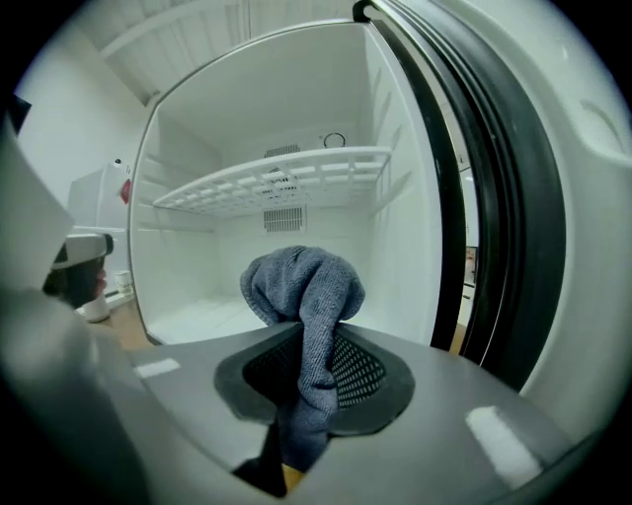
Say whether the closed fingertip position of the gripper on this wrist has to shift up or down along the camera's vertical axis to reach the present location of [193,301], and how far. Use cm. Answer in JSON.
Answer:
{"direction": "down", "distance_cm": 5.7}

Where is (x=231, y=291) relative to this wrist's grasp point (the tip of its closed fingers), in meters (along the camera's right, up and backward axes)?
(-0.214, -0.055, -0.238)

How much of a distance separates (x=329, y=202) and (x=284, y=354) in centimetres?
25.8

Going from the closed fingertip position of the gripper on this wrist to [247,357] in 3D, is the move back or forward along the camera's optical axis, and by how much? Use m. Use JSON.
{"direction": "back", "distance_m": 0.052}

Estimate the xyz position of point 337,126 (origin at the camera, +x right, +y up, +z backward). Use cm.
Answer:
(4.3, 27.1, -27.4)

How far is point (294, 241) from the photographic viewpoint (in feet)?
1.026

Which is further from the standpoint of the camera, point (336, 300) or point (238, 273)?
point (238, 273)

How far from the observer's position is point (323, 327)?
8.9 cm

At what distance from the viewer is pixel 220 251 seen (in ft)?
1.113

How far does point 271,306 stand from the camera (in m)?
0.105

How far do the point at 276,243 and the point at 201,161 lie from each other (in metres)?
0.267

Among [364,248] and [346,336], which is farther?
[364,248]

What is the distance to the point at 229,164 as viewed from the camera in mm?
323

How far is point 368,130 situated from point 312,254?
20.1cm

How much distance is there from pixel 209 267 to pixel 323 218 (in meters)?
0.287

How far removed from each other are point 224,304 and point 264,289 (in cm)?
25.5

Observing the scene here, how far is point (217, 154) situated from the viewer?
1.006 feet

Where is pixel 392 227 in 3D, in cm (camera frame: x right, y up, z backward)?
(7.4, 2.2, -13.8)

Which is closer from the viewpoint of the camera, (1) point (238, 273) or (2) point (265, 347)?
(2) point (265, 347)

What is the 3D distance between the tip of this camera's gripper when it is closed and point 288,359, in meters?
0.033

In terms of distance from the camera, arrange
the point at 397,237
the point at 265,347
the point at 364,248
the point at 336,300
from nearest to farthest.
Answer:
the point at 265,347
the point at 336,300
the point at 397,237
the point at 364,248

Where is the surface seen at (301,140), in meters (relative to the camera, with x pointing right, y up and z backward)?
(-0.037, 0.247, -0.294)

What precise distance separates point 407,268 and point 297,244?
234mm

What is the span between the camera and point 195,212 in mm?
260

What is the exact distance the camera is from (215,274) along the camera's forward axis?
1.062 ft

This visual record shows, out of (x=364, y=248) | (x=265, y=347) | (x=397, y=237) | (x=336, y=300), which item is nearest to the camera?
(x=265, y=347)

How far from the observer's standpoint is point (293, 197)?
24.4cm
